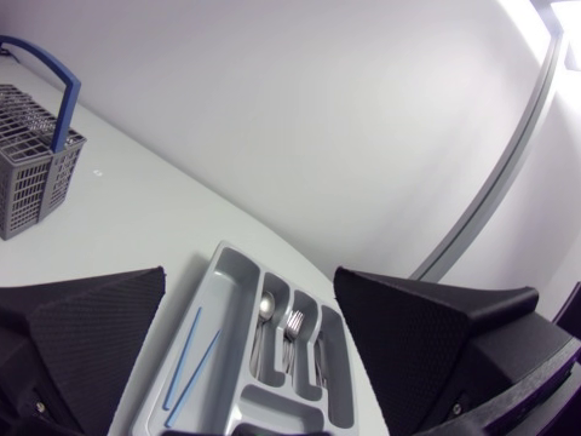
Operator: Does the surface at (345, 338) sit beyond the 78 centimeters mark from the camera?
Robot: no
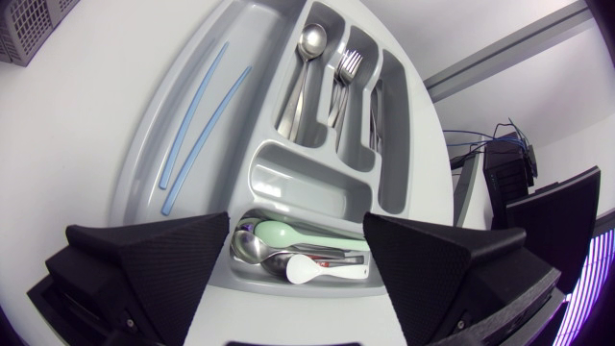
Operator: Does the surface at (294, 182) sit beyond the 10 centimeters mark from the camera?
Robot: yes
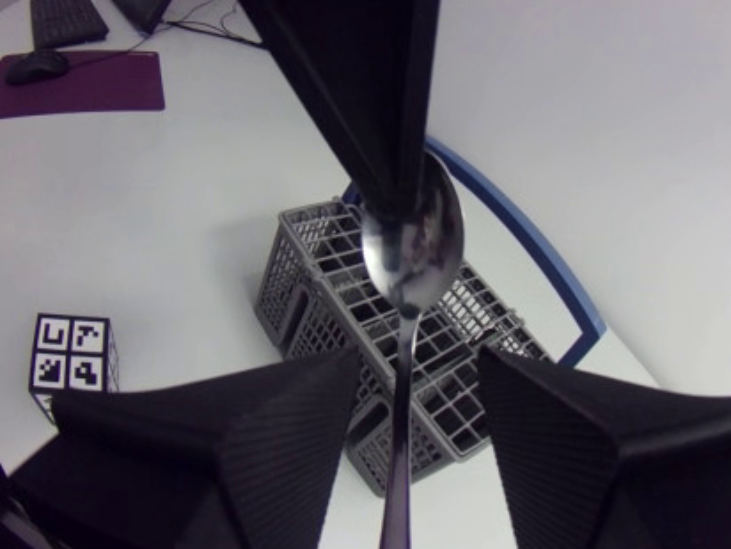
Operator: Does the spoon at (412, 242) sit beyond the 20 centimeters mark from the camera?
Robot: no
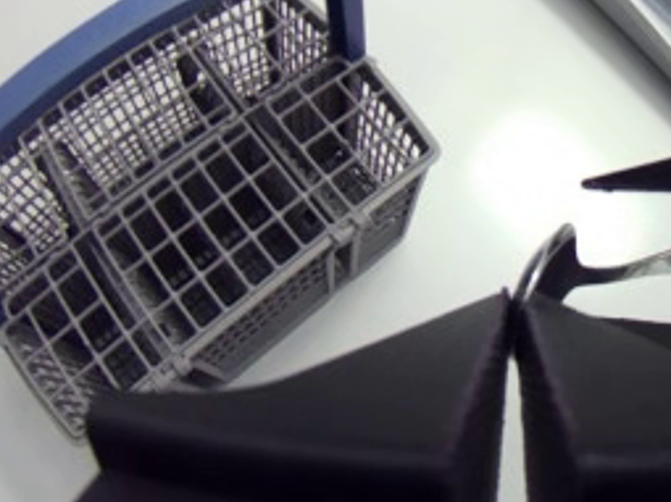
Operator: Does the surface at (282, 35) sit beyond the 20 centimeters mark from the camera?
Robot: yes
